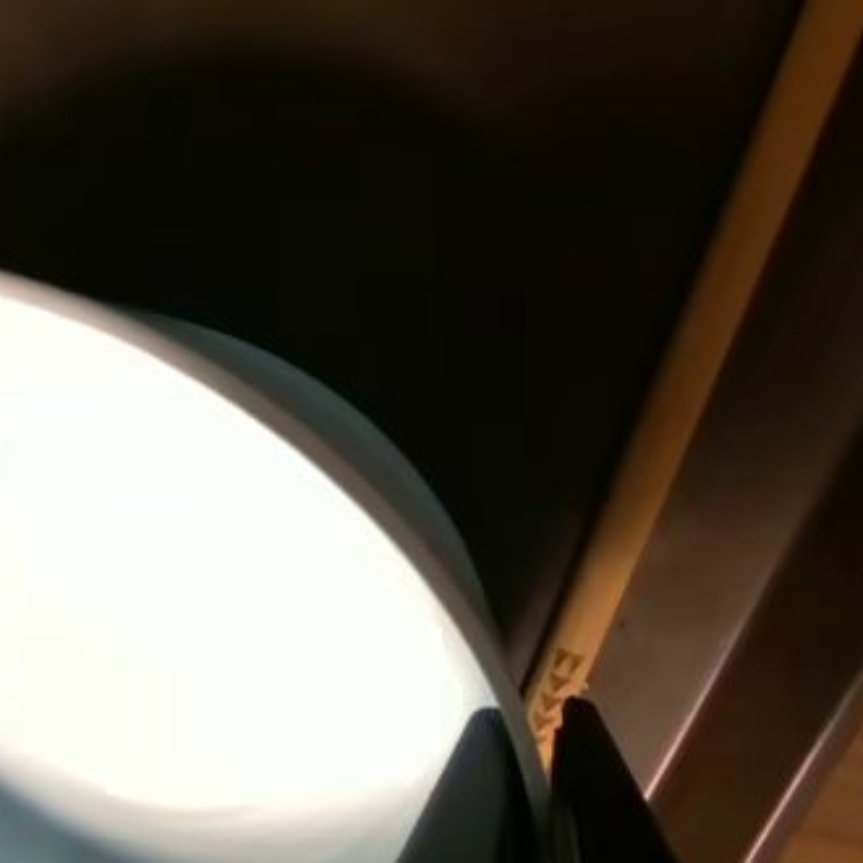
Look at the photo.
- Sideways move to line up with the bowl at (84, 576), please. [cm] Positive means right.
= -6.4
- What's the depth to the bowl at (84, 576) in cm?
= 12.4
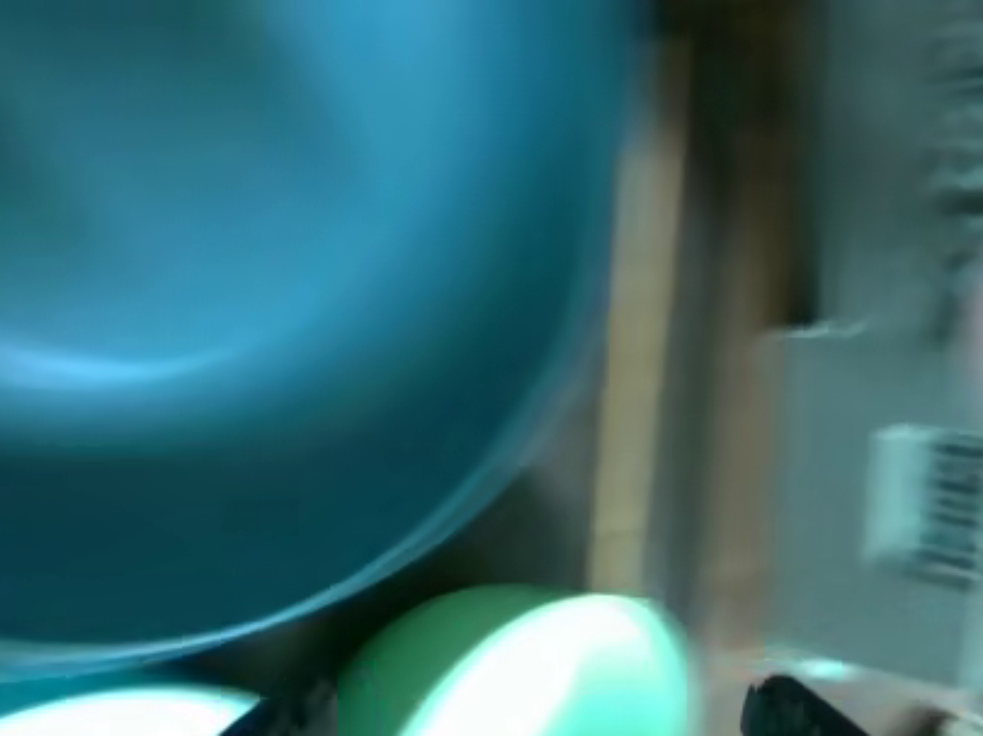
- Sideways move to line up with the dark blue plate at (122, 292), please. [cm] Use signs: + is right.
= -8.6
- What's the depth to the dark blue plate at (122, 292) in cm?
= 16.5
